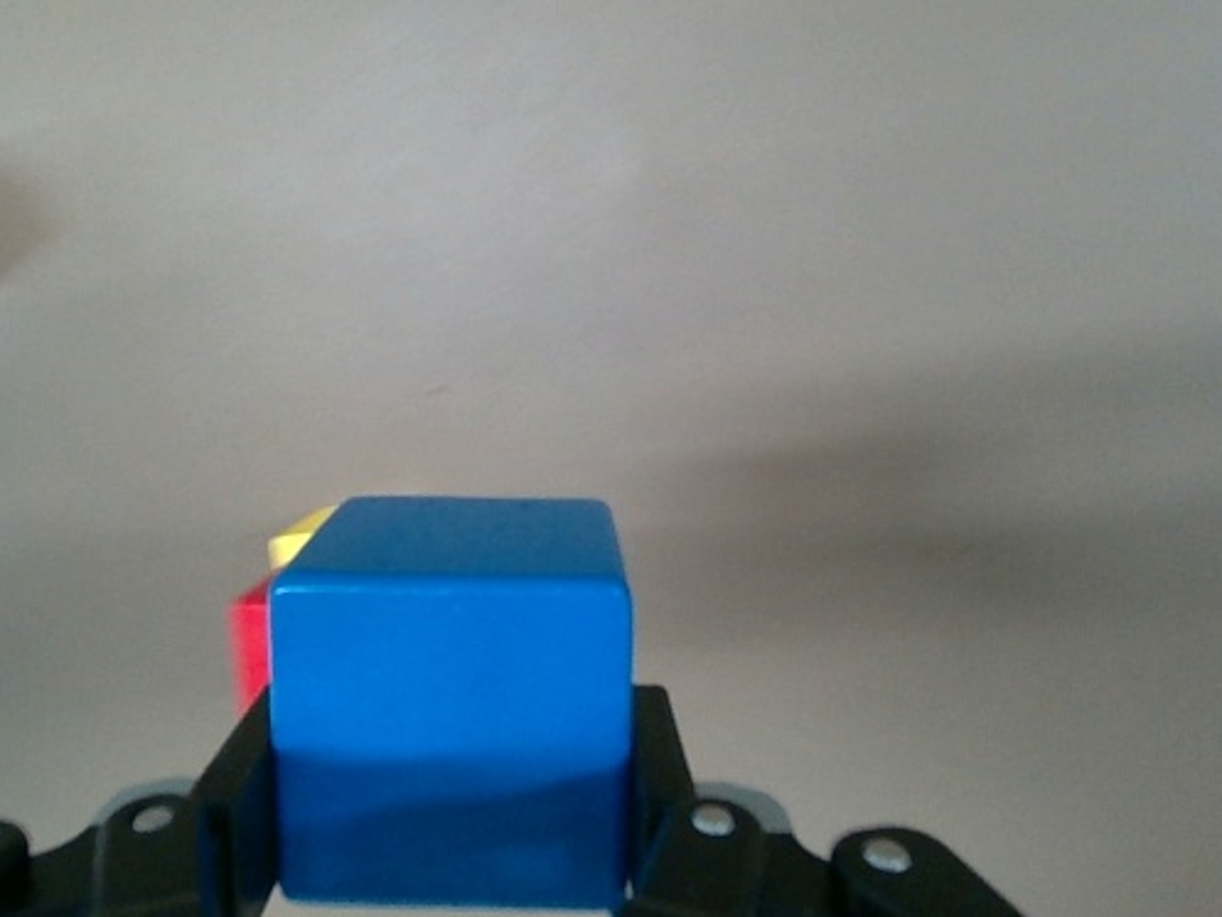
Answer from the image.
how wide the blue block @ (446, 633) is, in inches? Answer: 2 inches
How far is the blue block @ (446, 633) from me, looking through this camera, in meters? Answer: 0.13 meters
